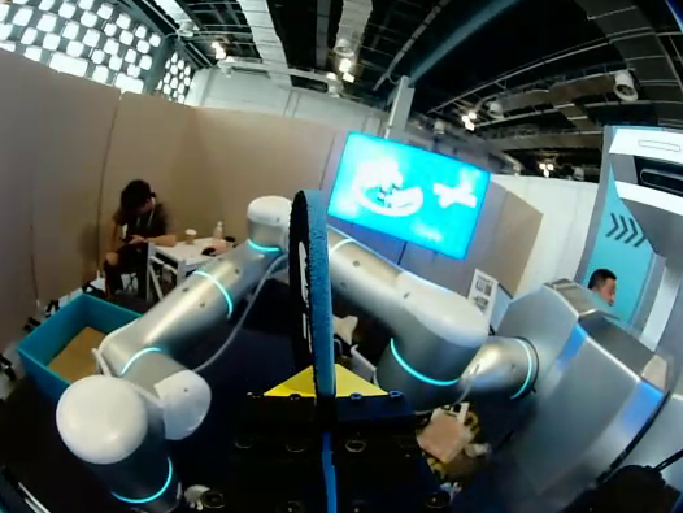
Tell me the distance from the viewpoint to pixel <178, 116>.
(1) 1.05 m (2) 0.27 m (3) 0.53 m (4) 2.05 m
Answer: 4
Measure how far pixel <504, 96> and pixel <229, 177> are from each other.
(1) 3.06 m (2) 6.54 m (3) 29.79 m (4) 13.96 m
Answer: 2
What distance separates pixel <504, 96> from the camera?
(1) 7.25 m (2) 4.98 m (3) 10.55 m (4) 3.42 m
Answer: 2
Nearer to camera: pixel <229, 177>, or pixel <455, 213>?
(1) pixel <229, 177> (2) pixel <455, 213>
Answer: 2
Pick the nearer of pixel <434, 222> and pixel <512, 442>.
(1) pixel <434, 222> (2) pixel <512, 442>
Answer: 2
